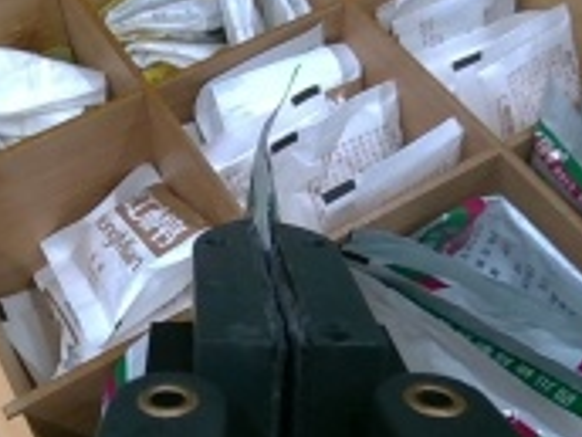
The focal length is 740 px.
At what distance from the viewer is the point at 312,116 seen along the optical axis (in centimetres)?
22.5

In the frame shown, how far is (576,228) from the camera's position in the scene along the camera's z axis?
0.622ft

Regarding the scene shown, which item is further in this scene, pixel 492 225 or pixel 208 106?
pixel 208 106

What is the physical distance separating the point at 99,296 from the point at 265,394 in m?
0.133

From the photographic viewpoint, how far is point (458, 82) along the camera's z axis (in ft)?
0.762

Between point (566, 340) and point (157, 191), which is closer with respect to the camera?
point (566, 340)

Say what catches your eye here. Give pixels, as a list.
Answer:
- thin tea packet [269, 160]

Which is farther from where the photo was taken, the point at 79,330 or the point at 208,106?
the point at 208,106

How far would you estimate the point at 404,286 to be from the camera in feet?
0.566

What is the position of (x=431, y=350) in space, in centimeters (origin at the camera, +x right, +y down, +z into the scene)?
(3.2, 3.1, 17.6)

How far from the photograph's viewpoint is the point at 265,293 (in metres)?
0.087

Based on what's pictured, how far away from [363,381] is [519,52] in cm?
19.1

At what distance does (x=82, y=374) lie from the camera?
0.523 feet

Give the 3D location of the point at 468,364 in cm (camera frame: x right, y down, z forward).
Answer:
(3.9, 3.3, 17.1)

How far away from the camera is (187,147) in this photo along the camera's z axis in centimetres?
19.7

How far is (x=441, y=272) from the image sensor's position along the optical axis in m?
0.176

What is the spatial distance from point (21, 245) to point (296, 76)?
101mm

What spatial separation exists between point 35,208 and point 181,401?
0.163 m
